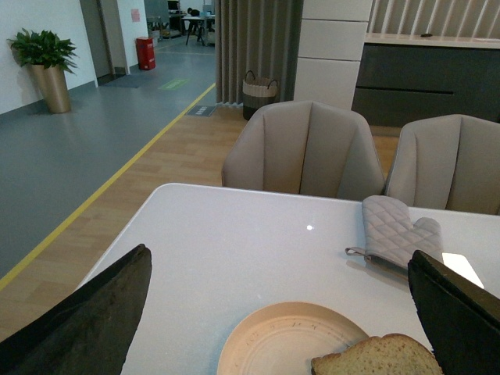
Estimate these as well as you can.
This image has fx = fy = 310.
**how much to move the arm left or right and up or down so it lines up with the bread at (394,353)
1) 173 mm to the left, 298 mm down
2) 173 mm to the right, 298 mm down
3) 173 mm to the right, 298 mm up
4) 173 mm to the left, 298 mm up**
2

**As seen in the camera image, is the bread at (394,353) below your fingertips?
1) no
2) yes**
2

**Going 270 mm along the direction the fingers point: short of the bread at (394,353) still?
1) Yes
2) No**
2

